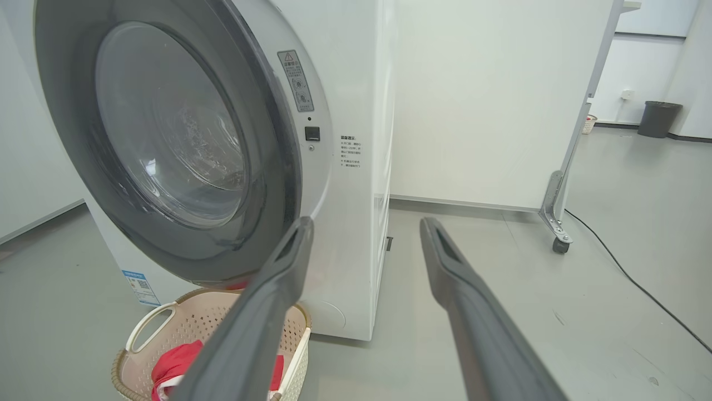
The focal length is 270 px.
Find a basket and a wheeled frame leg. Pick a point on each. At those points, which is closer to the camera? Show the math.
Basket: pixel (201, 308), depth ~ 52.8 cm
Wheeled frame leg: pixel (562, 241), depth ~ 82.2 cm
Compare the depths: 52.8 < 82.2
Answer: basket
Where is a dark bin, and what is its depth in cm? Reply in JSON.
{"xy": [651, 124], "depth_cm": 213.6}
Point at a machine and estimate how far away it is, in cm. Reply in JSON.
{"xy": [251, 84], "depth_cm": 26.9}
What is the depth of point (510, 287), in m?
0.720
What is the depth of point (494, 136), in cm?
86.3
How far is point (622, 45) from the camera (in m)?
2.129
